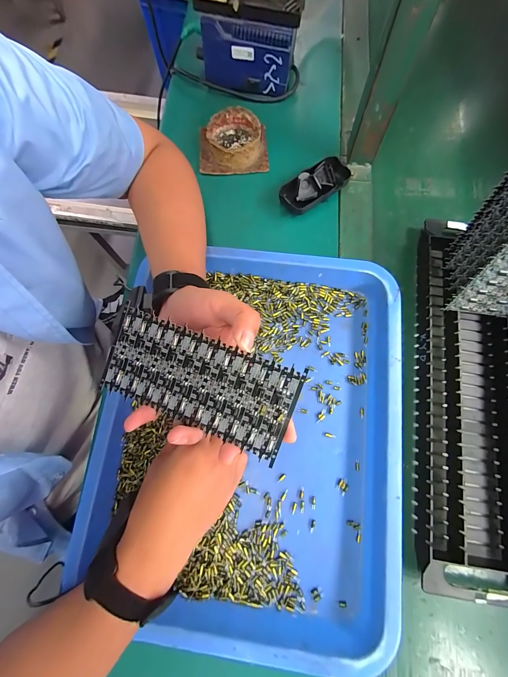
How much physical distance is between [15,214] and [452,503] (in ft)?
1.780

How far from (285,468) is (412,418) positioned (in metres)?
0.181

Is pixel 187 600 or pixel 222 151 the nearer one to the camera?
pixel 187 600

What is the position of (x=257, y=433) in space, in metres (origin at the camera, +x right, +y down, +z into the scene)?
(0.004, 0.076, 0.222)

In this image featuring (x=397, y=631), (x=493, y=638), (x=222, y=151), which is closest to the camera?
(x=397, y=631)

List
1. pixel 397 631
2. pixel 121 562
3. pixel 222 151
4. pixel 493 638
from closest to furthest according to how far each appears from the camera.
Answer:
pixel 121 562 → pixel 397 631 → pixel 493 638 → pixel 222 151

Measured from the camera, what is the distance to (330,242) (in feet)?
1.404

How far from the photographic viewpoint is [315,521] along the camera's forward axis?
1.043 ft

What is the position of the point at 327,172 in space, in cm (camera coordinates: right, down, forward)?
(11.7, -26.0, 43.6)

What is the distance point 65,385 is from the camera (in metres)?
0.367

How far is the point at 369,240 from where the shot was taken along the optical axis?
426 mm

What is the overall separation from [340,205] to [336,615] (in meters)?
0.527

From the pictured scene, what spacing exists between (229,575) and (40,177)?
453 millimetres

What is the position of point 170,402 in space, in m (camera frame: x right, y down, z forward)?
(-0.069, 0.054, 0.238)

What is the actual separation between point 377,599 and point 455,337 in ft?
1.034

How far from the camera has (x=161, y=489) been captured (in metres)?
0.247

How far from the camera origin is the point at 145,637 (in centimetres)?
27.6

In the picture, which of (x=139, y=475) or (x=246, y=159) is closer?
(x=139, y=475)

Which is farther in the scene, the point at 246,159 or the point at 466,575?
the point at 246,159

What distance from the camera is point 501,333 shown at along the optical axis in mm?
376

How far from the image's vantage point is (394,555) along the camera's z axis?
279 millimetres

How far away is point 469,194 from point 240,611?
63.3cm

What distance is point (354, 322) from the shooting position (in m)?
0.380
